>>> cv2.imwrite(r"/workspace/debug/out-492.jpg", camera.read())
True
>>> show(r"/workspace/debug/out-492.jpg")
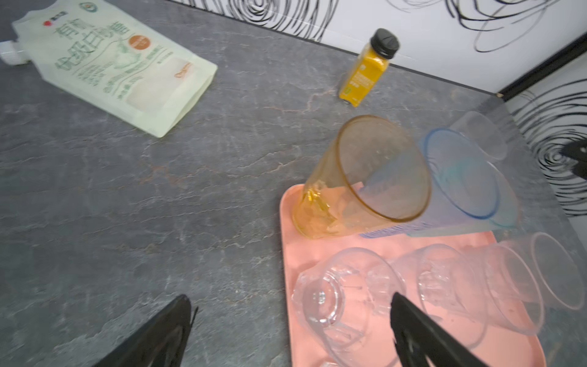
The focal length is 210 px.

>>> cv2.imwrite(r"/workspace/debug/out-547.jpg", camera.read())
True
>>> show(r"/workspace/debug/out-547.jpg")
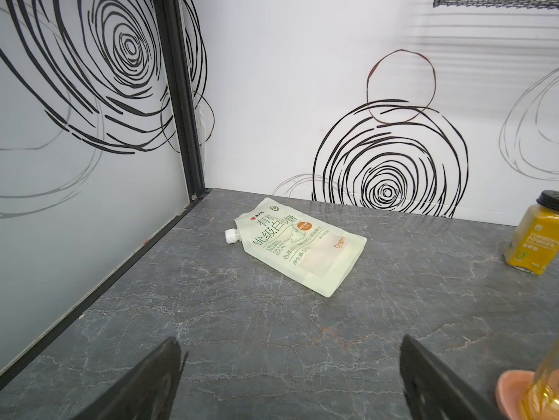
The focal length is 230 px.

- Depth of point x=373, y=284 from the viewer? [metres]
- approx. 0.303 metres
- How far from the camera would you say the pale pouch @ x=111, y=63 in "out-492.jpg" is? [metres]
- approx. 0.252 metres
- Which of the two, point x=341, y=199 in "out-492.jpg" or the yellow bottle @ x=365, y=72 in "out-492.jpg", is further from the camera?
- the yellow bottle @ x=365, y=72 in "out-492.jpg"
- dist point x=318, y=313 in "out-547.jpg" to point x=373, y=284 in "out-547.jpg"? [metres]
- approx. 0.090 metres
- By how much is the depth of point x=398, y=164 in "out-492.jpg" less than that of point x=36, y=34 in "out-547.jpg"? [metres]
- 0.088 metres
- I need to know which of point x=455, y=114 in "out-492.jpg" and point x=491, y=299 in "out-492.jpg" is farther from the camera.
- point x=455, y=114 in "out-492.jpg"
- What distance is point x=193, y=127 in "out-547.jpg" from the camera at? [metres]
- approx. 0.512 metres
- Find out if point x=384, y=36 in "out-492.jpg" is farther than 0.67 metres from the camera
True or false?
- false
